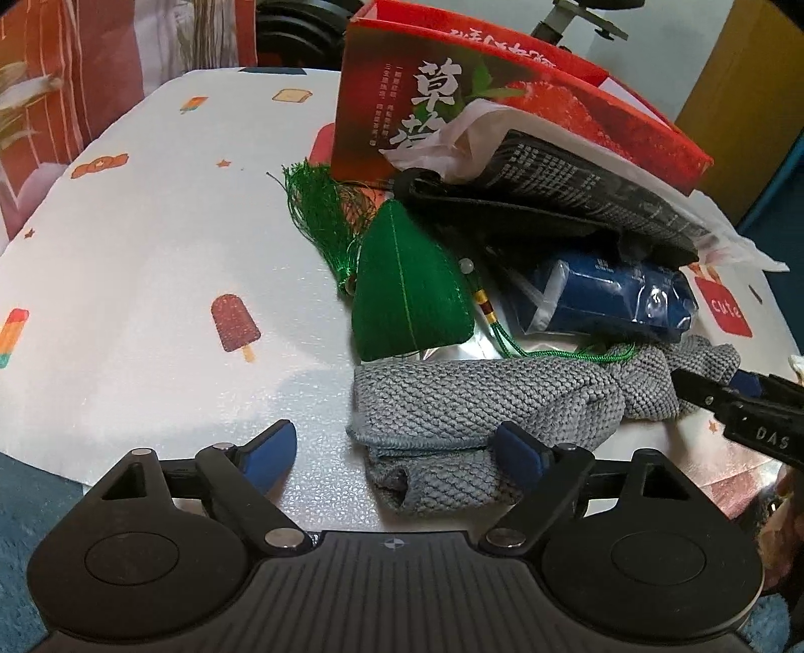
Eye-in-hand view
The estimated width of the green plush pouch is 0.05 m.
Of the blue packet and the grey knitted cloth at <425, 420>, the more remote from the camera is the blue packet.
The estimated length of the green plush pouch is 0.07 m.
